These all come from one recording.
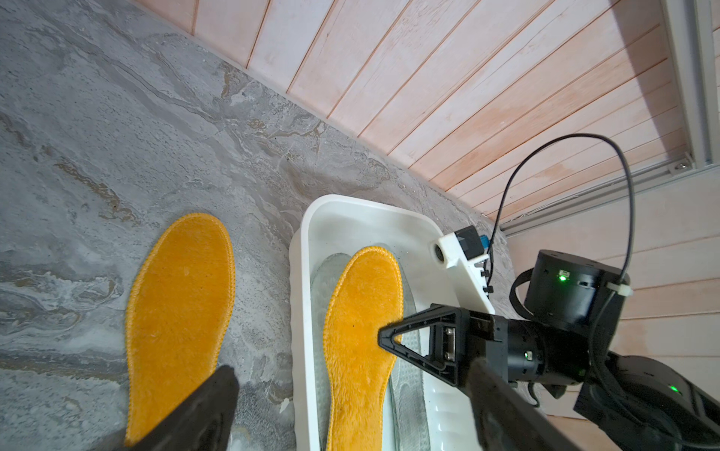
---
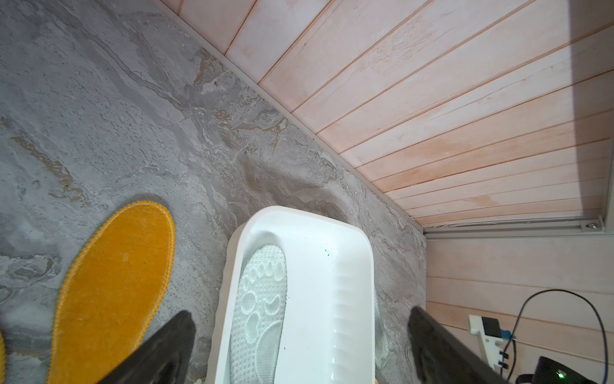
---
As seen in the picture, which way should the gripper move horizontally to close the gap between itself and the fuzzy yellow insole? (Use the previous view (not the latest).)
left
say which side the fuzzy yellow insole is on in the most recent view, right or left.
left
